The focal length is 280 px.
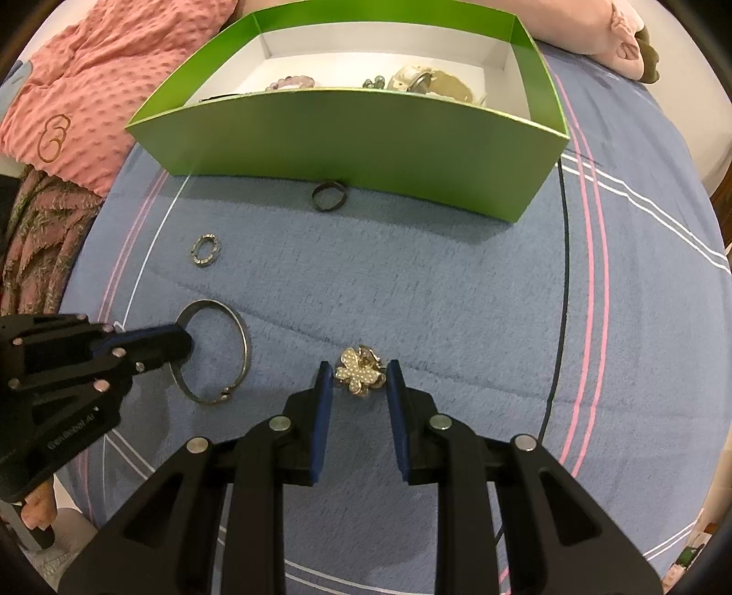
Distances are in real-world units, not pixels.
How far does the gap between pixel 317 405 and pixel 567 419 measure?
0.14m

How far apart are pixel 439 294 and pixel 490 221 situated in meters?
0.06

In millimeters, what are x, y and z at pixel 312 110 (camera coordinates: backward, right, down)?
(-107, -22, -86)

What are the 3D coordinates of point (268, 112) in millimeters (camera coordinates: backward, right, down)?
(-111, -46, -92)

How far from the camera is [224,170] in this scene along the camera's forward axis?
0.571 feet

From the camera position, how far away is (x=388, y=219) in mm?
157

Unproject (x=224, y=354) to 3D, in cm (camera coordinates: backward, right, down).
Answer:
(-14.6, -7.9, 3.2)

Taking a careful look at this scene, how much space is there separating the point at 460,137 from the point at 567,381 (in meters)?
0.14

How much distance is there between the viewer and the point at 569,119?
168mm

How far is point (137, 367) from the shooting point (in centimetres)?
10.0

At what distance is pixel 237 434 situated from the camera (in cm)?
13.3

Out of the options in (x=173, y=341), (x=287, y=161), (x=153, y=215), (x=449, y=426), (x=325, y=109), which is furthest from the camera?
(x=153, y=215)

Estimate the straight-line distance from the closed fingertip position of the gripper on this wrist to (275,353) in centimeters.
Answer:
5.0

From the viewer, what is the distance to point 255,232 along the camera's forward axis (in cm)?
16.5

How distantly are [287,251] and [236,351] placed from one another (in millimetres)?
64

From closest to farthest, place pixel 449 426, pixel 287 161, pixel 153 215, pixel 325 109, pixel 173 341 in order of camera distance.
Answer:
pixel 449 426
pixel 325 109
pixel 173 341
pixel 287 161
pixel 153 215

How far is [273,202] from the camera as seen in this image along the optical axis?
0.17 meters

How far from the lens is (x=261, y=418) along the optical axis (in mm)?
134

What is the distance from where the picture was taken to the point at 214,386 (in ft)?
0.47

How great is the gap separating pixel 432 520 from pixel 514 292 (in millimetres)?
130

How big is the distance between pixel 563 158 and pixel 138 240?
1.161 ft

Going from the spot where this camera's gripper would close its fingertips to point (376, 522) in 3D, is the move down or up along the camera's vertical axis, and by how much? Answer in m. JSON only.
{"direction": "down", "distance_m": 0.081}

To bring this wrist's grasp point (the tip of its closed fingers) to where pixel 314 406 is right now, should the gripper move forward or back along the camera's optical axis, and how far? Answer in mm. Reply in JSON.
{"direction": "back", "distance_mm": 39}

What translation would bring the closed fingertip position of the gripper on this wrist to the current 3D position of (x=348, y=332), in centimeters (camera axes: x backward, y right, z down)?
(-1.3, -0.8, -1.9)

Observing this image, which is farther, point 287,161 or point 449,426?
point 287,161

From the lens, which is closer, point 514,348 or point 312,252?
point 514,348

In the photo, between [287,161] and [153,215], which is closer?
[287,161]
